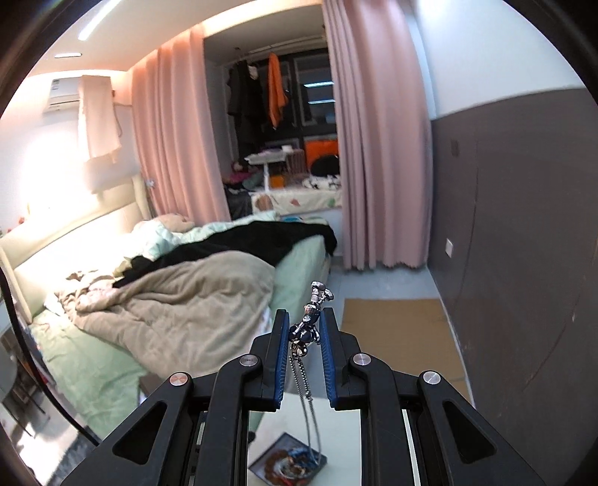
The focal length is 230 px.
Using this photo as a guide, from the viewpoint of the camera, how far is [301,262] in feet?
3.778

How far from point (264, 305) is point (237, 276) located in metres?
0.140

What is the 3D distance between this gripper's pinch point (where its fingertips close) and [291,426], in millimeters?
450

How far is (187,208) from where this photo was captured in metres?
1.971

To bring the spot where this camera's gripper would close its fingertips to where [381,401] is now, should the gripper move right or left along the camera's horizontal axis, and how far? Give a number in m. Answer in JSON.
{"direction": "right", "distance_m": 0.022}

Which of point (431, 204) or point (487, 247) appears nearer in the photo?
point (487, 247)

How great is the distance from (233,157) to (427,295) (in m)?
2.552

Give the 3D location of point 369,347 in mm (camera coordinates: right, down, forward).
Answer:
(361, 482, 1130)

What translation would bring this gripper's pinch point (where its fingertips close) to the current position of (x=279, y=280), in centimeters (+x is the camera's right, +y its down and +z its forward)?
(-10.3, 6.6, 89.4)

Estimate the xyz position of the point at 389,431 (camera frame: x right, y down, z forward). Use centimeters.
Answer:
(2.2, 4.5, 4.3)

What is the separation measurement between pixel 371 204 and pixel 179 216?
1.738 m

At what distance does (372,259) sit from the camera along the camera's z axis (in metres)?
1.737

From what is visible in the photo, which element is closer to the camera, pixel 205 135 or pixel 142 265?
pixel 142 265

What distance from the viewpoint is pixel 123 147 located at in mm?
1685

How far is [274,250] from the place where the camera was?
48.14 inches

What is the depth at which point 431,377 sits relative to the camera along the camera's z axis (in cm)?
6.4

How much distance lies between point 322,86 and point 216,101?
1273 mm

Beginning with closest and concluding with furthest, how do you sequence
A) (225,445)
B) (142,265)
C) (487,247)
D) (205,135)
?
(225,445), (487,247), (142,265), (205,135)

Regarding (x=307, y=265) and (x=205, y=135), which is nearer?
(x=307, y=265)

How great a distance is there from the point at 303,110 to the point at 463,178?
6.879 ft

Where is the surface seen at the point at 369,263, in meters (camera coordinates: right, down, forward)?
(0.527, 0.048, 1.761)

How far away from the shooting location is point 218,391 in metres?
0.061

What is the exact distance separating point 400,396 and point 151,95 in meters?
2.608

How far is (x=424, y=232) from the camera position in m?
1.553

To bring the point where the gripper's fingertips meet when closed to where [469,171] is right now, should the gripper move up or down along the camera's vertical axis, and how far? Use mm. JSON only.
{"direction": "up", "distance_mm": 466}

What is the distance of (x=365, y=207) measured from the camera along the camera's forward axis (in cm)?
158.7

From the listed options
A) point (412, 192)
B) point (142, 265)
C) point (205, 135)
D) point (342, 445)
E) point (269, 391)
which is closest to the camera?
point (269, 391)
